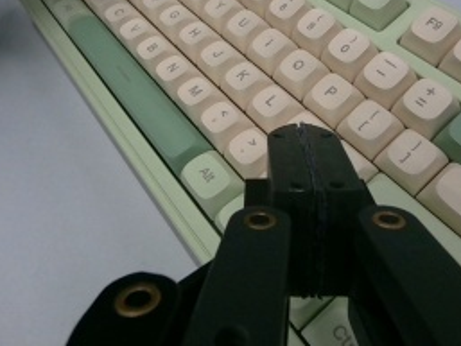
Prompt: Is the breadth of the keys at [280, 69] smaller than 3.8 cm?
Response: yes

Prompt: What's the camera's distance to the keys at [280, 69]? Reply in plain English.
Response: Measured from the camera, the keys at [280, 69] is 161 mm away.

